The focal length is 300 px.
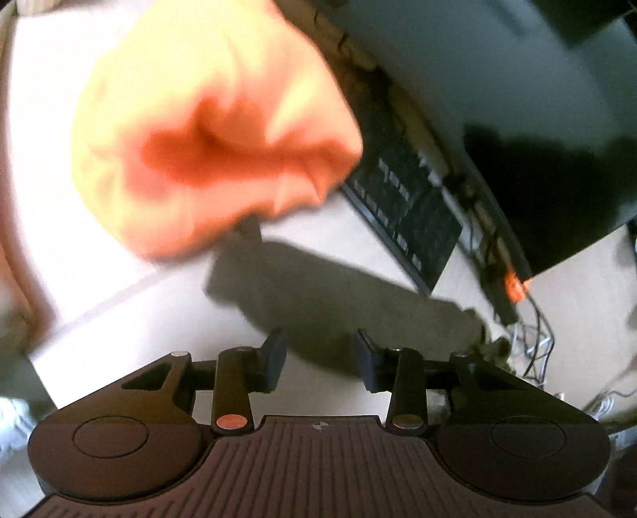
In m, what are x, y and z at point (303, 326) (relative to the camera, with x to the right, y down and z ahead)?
(-0.010, 0.045, 0.206)

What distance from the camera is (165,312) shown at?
15.5cm

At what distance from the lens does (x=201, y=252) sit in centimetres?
18.1

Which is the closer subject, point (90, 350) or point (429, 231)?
point (90, 350)

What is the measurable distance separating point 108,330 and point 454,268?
0.410 m

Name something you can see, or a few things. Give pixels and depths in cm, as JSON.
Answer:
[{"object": "orange garment", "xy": [215, 132], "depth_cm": 12.4}, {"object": "white table", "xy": [327, 231], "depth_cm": 25.7}, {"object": "black keyboard", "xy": [410, 215], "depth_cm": 30.4}]

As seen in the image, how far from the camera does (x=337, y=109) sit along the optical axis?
0.164 meters

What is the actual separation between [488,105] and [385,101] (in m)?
0.165

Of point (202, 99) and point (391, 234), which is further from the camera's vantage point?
point (391, 234)

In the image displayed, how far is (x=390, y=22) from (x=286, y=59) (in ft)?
0.847

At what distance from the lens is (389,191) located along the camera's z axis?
0.297m

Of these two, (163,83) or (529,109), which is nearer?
(163,83)

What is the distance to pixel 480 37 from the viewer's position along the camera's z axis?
0.740 ft

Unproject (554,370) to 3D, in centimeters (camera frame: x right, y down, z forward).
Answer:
(49.8, 22.8, 44.9)

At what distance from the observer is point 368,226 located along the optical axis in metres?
0.294

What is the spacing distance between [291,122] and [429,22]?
0.272 meters

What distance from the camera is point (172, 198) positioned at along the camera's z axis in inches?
5.32

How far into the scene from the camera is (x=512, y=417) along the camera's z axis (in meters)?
0.052
